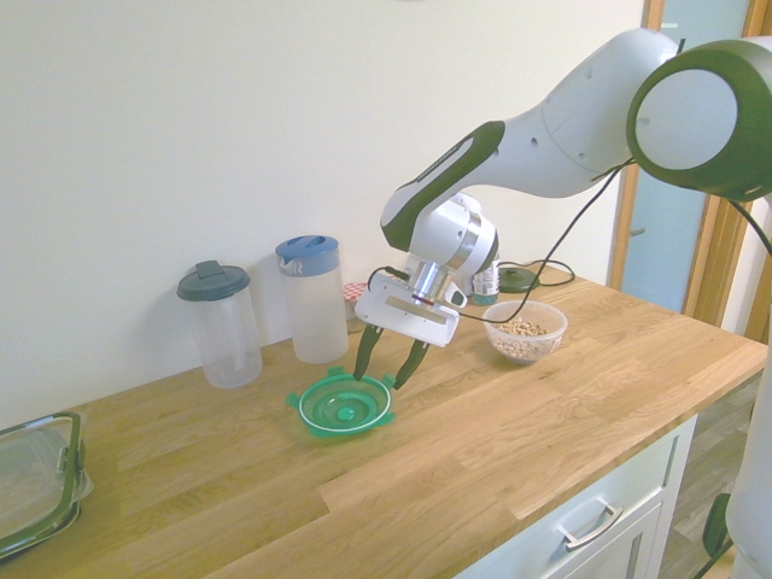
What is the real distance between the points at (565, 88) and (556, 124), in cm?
3.6
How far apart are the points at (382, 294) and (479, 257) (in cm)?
16.8
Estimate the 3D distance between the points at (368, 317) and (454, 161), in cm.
29.5
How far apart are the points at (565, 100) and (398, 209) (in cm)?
26.4
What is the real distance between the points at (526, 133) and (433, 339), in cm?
42.5
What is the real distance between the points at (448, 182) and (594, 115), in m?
0.187
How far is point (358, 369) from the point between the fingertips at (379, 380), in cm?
4.9
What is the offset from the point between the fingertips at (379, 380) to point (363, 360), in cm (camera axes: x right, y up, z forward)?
-2.6, 4.1, -3.4
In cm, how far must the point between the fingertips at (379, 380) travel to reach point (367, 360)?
6.0
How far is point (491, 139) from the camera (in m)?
0.542
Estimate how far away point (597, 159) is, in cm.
48.7
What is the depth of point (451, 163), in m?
0.589
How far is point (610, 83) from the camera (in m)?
0.439
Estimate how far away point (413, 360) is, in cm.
84.7
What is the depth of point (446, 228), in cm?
68.1
